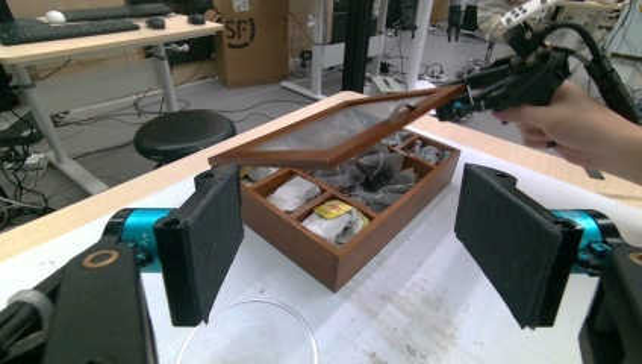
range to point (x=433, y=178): 15.4 in
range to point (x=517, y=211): 3.0 in
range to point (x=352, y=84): 61.4 in
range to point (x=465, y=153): 21.1 in
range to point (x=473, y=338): 10.8 in
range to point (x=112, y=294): 2.1 in
